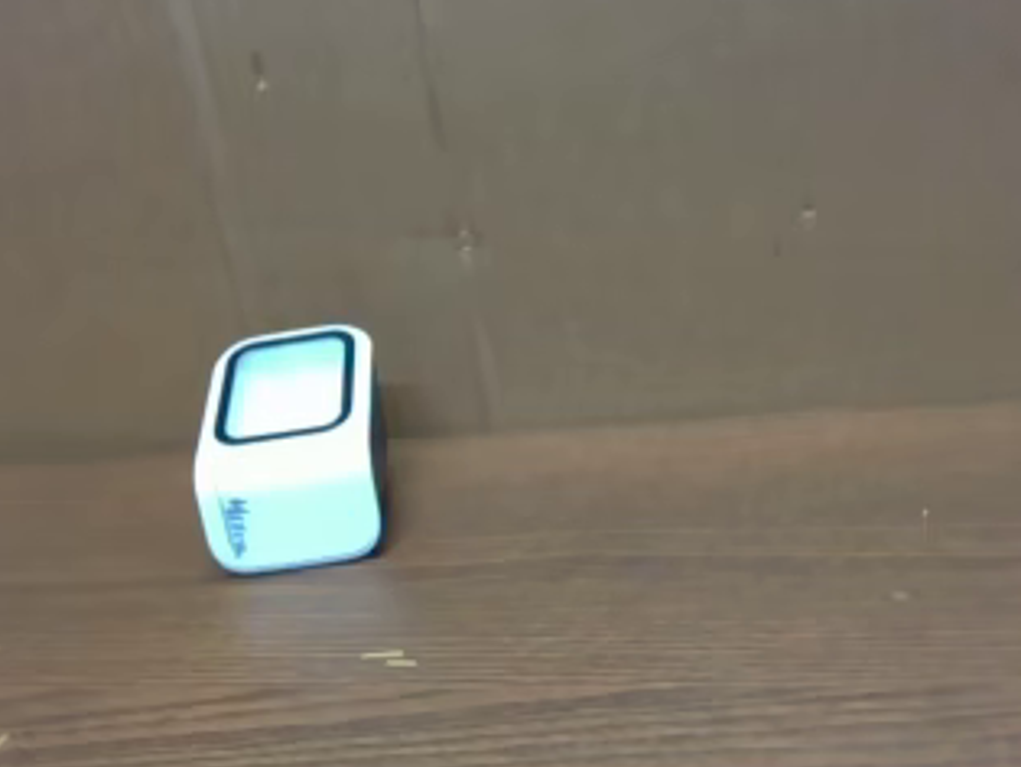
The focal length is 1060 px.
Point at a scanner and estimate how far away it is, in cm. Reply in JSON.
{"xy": [291, 450], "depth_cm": 52.3}
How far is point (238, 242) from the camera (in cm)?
65.0
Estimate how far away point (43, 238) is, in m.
0.68
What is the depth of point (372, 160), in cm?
60.9
